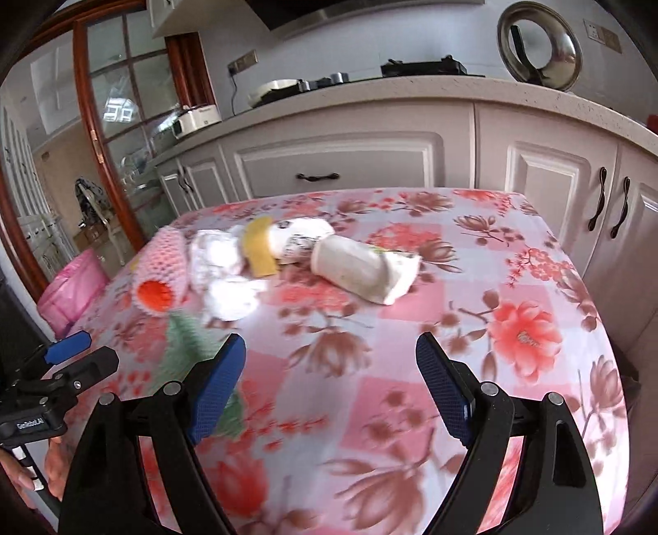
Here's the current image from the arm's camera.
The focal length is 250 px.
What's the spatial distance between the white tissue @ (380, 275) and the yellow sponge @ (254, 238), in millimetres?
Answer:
138 mm.
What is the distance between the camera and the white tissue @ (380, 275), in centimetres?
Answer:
20.4 cm.
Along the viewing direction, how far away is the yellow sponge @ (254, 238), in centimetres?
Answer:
25.8 cm.
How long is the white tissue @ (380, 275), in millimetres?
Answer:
94 mm.
